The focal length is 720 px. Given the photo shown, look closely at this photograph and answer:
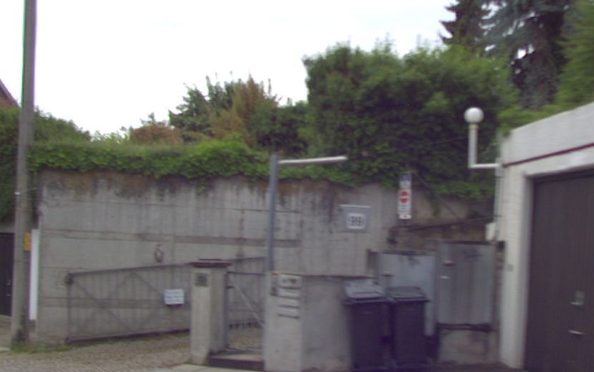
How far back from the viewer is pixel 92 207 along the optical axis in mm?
12396

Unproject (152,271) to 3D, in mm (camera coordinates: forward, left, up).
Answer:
(12463, 2487, -1438)

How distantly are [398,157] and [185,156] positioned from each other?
3828 mm

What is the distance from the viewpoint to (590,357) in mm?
6916

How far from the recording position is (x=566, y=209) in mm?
7674

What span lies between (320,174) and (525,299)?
17.4 feet

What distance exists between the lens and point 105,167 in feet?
40.9

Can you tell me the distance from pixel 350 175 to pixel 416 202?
52.8 inches

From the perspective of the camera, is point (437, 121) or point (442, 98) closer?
point (442, 98)

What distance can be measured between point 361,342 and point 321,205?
5.04 m

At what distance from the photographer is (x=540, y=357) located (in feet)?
26.2

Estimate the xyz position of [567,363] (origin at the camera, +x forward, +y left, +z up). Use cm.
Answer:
(733, -288, -182)

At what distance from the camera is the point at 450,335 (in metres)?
8.62

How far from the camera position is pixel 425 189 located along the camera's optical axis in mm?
13194

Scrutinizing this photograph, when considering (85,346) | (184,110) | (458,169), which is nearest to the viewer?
(85,346)

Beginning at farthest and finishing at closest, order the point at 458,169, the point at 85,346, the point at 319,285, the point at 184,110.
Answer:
the point at 184,110
the point at 458,169
the point at 85,346
the point at 319,285

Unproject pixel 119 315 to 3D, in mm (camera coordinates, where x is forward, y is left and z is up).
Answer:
(12338, 3050, -2172)

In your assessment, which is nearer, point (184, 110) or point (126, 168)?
point (126, 168)

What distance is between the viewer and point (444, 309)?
862 centimetres

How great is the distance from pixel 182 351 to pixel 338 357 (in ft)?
10.1

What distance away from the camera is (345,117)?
13014 millimetres

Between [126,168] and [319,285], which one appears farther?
[126,168]

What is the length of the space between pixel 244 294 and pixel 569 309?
13.5 feet
